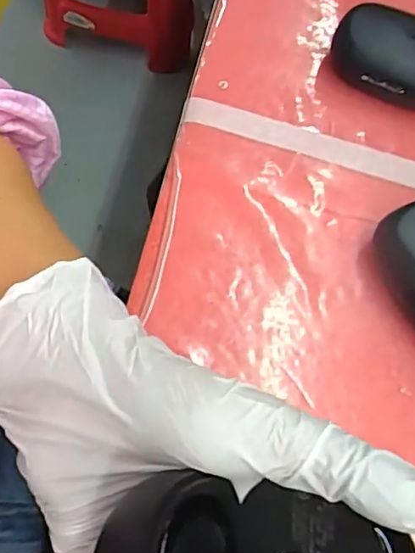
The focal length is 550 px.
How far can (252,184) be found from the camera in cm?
34.4

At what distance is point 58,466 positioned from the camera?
17.9 cm

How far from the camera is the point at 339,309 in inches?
12.67

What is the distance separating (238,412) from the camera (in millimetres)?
171

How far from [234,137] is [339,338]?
14.1 centimetres

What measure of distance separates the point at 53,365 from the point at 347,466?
0.09 meters

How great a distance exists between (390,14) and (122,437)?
31.9 centimetres

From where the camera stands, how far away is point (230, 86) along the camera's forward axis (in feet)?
1.20

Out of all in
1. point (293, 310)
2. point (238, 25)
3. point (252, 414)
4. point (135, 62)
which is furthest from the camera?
point (135, 62)

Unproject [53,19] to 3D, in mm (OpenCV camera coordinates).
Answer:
(-361, -606, 1230)

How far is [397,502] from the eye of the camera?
0.16 metres

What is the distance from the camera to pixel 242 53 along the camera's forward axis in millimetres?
372

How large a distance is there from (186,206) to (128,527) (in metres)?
0.21

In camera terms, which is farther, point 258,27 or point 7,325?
point 258,27

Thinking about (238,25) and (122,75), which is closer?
(238,25)

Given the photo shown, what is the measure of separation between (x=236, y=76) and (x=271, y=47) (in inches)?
1.45

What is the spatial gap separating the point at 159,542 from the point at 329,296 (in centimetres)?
20.0

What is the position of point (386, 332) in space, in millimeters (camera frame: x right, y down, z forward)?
(99, 31, 319)

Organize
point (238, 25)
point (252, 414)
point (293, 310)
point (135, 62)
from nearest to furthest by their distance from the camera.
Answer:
point (252, 414)
point (293, 310)
point (238, 25)
point (135, 62)

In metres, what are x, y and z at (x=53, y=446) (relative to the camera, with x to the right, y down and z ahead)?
(-0.049, 0.054, 0.179)

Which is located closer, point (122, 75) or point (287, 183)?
point (287, 183)

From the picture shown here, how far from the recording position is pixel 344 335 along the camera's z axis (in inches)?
12.48

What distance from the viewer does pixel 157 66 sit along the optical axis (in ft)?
4.07
